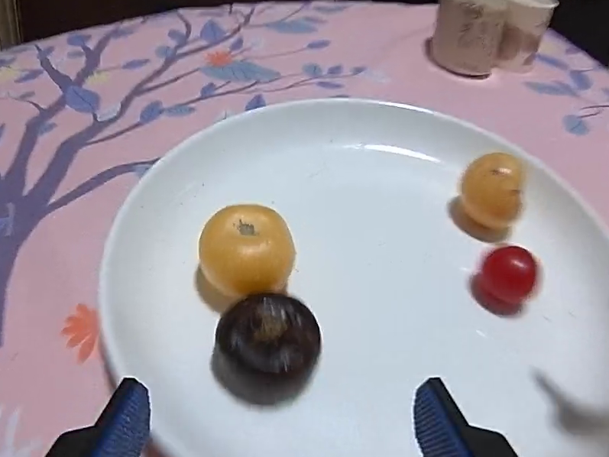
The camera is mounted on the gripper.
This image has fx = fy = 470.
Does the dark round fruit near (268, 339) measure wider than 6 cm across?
no

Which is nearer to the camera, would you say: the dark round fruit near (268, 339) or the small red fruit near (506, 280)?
the dark round fruit

